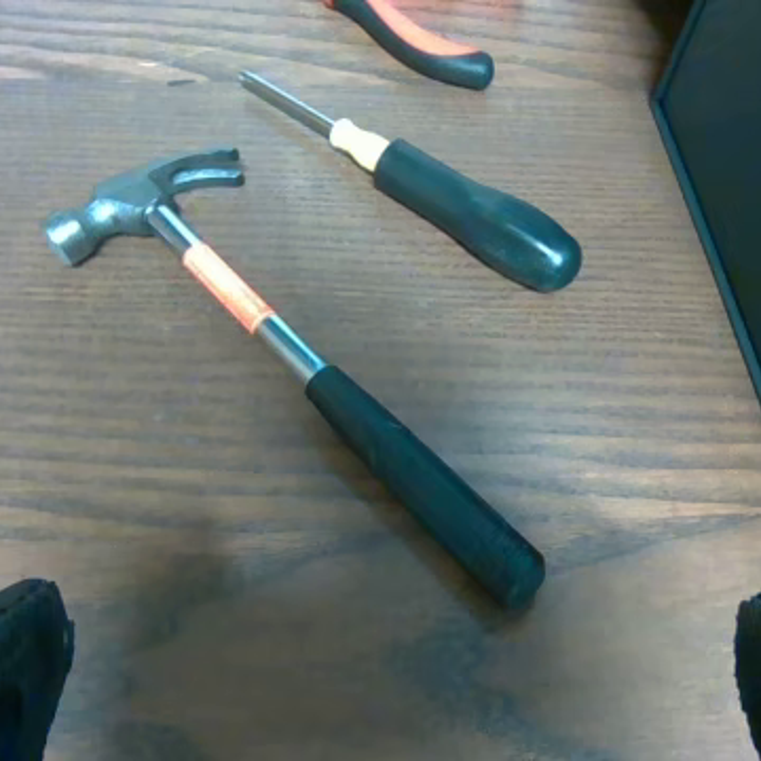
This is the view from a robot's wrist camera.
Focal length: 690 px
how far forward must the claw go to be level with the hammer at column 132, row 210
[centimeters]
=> 14.7
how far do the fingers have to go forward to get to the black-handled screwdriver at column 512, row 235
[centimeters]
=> 14.5
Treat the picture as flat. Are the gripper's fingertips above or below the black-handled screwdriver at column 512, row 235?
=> below
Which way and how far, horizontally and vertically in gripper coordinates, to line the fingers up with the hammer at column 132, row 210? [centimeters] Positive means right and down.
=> [-8.6, -2.6]
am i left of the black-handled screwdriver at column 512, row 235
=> yes
